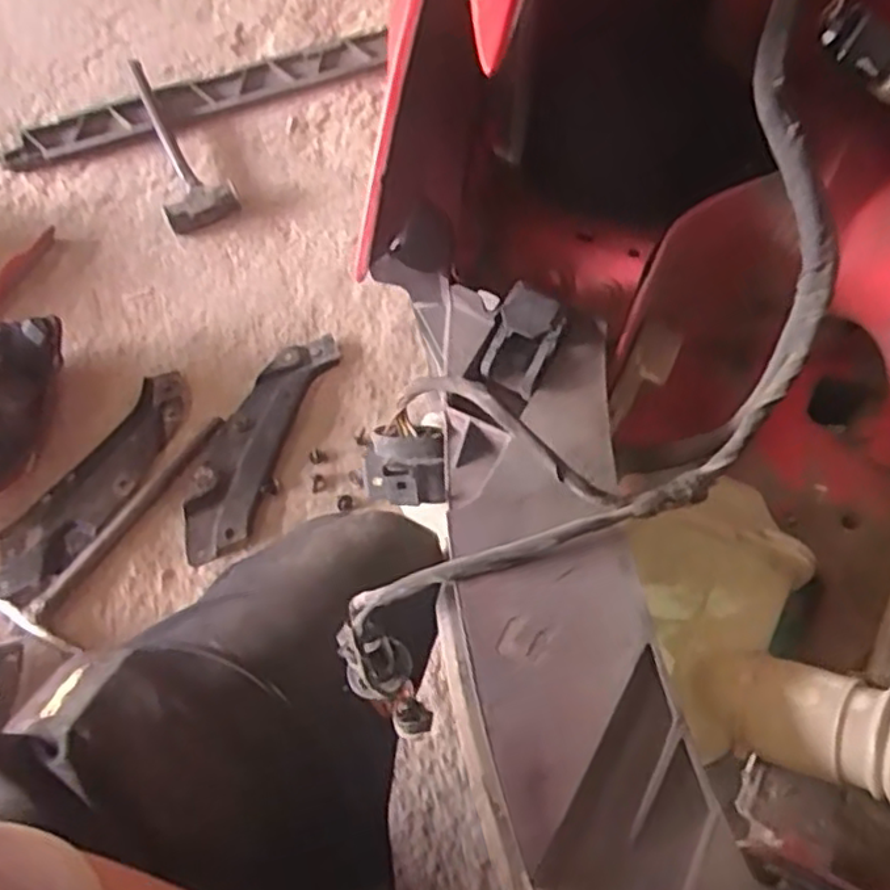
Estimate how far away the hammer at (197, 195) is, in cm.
117.6
